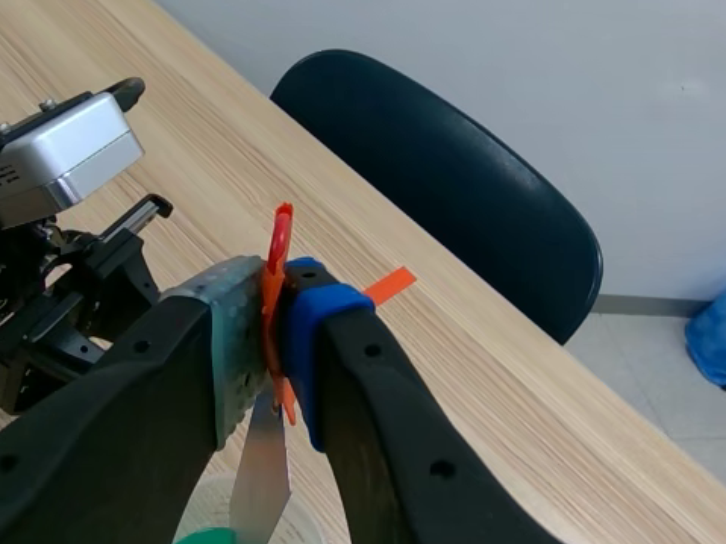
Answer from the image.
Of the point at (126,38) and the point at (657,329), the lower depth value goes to the point at (126,38).
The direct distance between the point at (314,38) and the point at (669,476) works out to 77.5 cm.
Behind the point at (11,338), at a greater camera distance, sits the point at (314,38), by 71.5 cm.
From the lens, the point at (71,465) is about 6.3 cm away.
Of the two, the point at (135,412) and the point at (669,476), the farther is the point at (669,476).
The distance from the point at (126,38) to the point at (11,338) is 56.3 cm.
